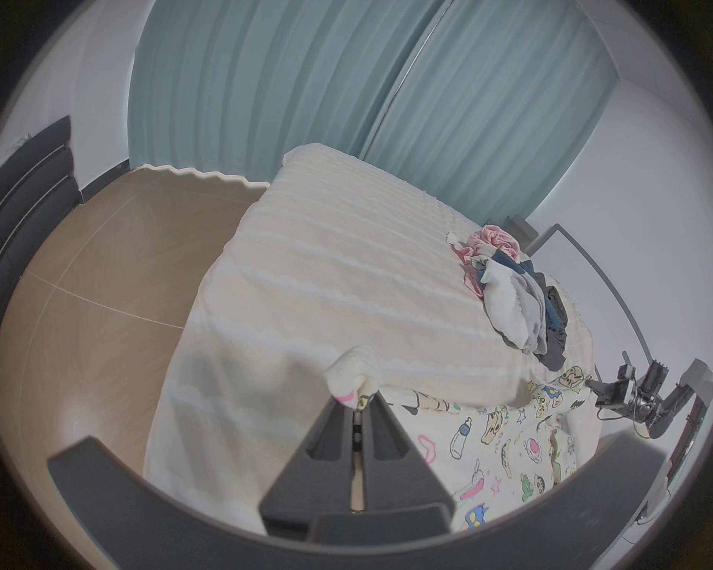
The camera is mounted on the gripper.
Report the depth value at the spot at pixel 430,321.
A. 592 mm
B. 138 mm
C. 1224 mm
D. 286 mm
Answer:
D
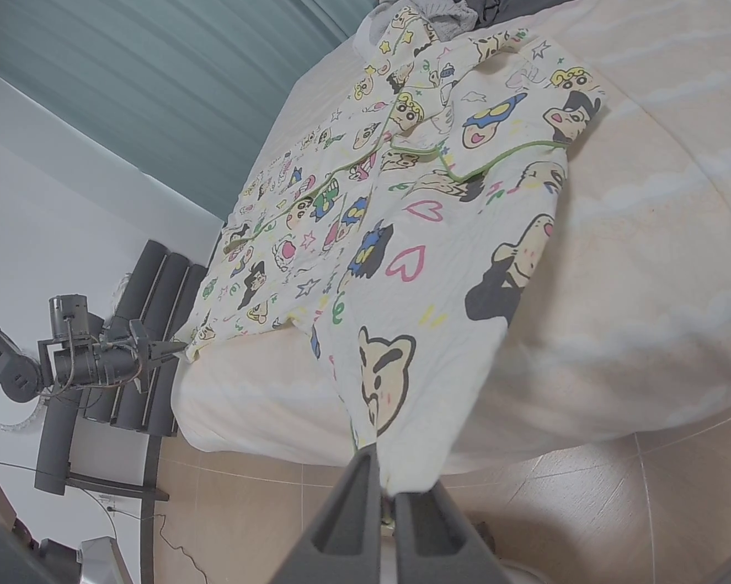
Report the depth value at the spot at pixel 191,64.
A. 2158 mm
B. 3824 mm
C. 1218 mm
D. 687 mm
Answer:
C
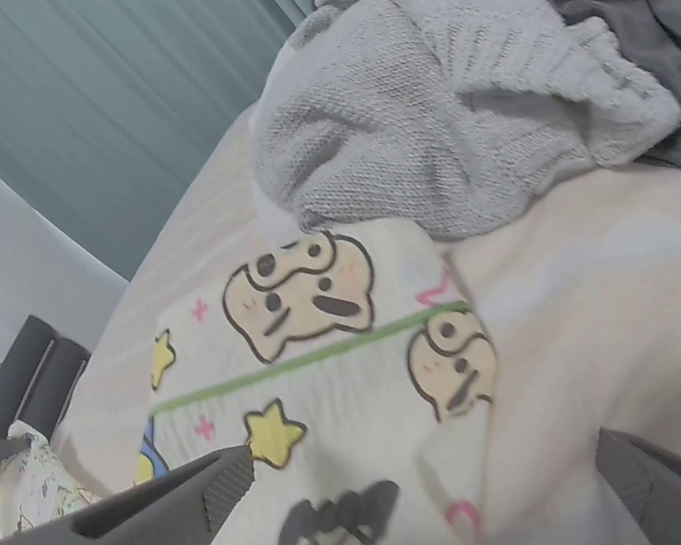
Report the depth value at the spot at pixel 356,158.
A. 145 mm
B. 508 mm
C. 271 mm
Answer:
A
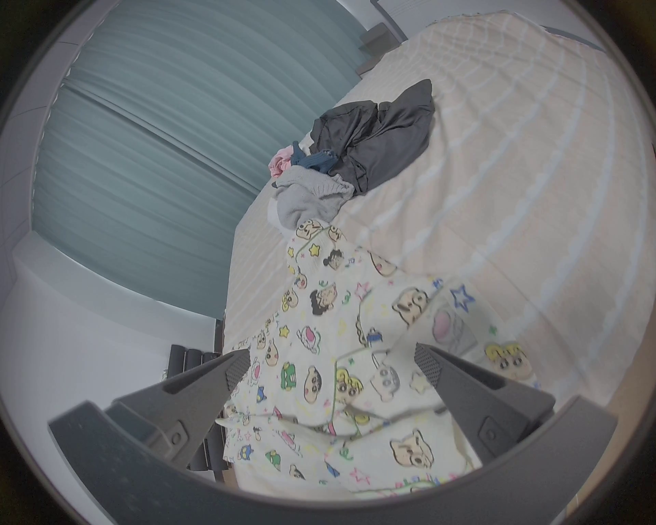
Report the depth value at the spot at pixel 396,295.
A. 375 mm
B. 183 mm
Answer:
B
